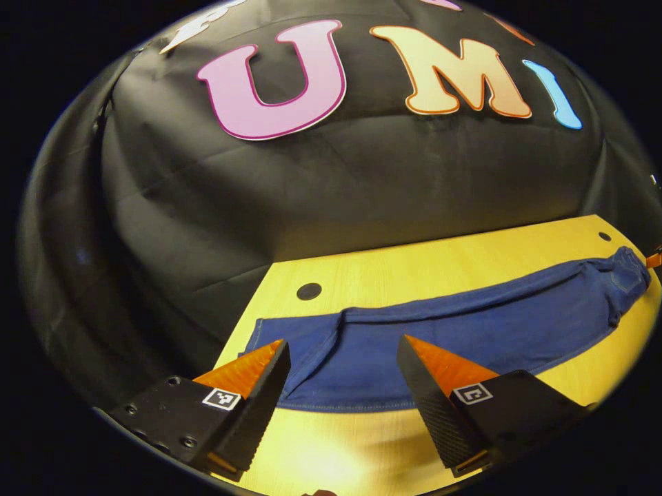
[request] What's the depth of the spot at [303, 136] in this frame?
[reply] 0.436 meters.
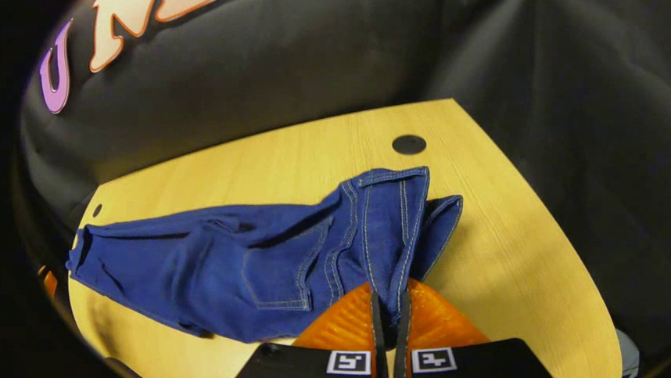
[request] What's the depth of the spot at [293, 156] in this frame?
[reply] 0.438 meters.
